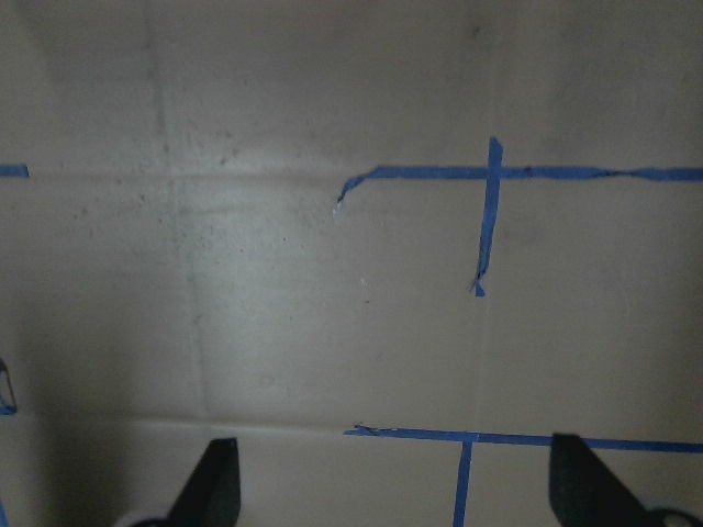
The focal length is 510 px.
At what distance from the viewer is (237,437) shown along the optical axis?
487 mm

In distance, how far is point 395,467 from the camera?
1.581ft

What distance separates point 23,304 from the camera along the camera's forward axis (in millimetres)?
459

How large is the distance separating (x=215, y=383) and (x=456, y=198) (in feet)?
0.891

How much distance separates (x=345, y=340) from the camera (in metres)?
0.442

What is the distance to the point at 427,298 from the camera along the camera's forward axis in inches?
16.58

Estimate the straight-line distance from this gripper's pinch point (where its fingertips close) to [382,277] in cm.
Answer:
26.3

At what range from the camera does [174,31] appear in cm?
36.9

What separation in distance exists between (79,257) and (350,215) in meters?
0.238

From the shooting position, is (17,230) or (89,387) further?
(89,387)

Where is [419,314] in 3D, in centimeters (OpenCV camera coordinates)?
(5.4, 4.3, 42.7)

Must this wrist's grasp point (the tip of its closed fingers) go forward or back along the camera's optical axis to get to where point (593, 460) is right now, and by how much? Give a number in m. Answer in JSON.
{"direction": "back", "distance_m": 0.033}

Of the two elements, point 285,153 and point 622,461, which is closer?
point 285,153

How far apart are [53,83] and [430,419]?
0.415 metres

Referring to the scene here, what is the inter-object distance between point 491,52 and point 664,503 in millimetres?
431

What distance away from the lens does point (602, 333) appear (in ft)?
1.370

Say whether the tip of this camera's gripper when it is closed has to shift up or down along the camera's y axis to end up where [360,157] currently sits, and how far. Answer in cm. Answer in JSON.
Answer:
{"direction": "up", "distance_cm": 13.8}

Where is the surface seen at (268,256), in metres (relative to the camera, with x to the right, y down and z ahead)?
(-0.070, -0.006, 0.422)

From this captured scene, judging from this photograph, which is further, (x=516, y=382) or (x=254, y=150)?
(x=516, y=382)

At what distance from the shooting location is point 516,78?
0.358m

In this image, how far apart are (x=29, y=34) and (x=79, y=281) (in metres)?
0.199

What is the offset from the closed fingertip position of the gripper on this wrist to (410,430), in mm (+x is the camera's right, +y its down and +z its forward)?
(40, 95, 307)

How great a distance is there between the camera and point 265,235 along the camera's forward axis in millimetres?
415

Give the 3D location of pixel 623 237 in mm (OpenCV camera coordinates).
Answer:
(206, -20, 390)

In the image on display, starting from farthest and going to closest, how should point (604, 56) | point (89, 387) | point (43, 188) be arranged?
1. point (89, 387)
2. point (43, 188)
3. point (604, 56)

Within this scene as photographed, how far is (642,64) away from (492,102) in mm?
102

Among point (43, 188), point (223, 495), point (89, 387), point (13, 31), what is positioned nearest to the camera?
point (223, 495)
